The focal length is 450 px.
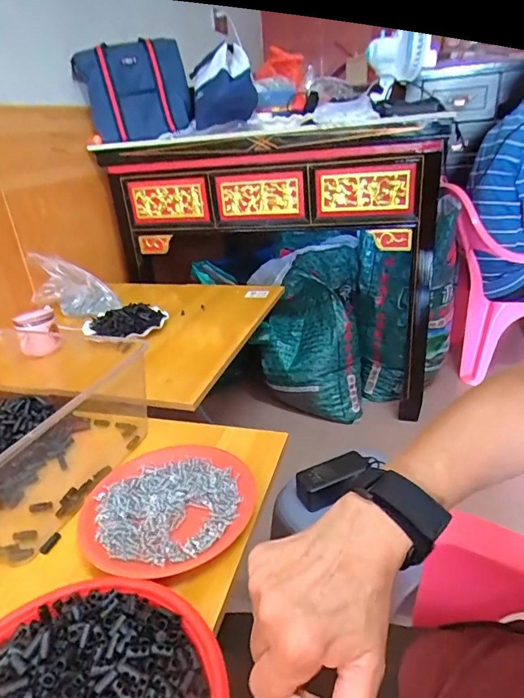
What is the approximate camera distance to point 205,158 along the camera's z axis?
127.2 centimetres

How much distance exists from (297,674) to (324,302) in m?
1.34

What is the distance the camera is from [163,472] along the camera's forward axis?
1.892 feet

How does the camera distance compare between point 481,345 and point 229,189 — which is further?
point 481,345

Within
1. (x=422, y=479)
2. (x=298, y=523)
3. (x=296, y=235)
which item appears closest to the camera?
(x=422, y=479)

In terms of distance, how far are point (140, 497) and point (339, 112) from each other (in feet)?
3.63

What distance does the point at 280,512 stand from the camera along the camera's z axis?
845mm

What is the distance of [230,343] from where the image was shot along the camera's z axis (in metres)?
1.44

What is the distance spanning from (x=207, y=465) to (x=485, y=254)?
50.18 inches

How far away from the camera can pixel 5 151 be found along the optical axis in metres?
1.18

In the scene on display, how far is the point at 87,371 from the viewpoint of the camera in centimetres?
95.5

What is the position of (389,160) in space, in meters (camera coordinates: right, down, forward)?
(0.317, -0.468, 1.122)

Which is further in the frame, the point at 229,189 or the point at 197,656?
the point at 229,189

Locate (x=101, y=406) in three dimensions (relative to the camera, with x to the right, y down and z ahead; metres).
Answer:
(-0.265, 0.095, 0.743)

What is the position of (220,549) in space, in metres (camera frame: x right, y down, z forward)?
(-0.042, 0.204, 0.458)

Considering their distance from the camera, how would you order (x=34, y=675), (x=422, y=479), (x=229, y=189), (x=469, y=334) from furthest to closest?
1. (x=469, y=334)
2. (x=229, y=189)
3. (x=34, y=675)
4. (x=422, y=479)

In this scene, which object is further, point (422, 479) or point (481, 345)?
point (481, 345)

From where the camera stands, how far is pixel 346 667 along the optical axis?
25.2 centimetres

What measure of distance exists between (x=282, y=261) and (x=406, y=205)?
0.46 metres

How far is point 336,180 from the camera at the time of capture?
1.19m

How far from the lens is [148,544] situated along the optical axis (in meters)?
0.48

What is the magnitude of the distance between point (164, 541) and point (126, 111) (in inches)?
46.88

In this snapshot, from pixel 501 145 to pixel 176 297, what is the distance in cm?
112.0
